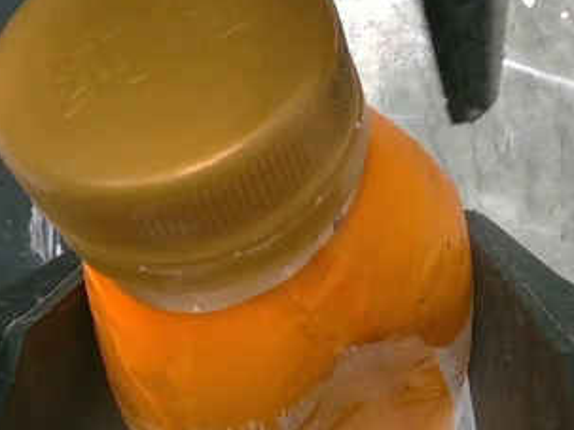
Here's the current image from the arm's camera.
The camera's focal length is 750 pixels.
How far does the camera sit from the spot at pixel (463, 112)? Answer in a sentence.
That's 8.2 cm.
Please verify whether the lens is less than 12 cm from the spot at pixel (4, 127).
Yes.
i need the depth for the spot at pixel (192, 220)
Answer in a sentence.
It's about 7.3 cm away.
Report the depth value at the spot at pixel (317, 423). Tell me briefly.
About 10.6 cm from the camera.
